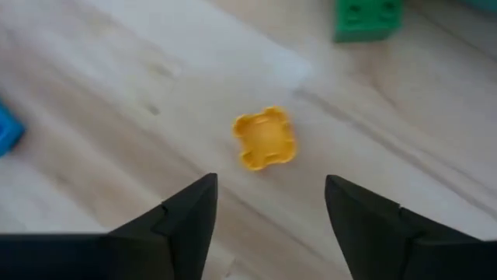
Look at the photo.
Query: Starting at the small yellow block @ (262,131) and applying the offset to the blue block @ (11,127) twice, on which side of the blue block @ (11,127) do you land, right or left? Format: JSON
Result: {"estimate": "left"}
Query: In this photo, which way should my eyes move to go from the green block @ (368,19) to the blue block @ (11,127), right or left? Format: JSON
Result: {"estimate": "left"}
Query: Working up from the photo's lower edge, would the blue block @ (11,127) be met sooner than the green block @ (368,19)? Format: JSON
Result: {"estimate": "yes"}
Query: If something is placed just left of the green block @ (368,19) in the picture, is it on the side of the green block @ (368,19) that faces the small yellow block @ (262,131)? Format: JSON
Result: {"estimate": "yes"}
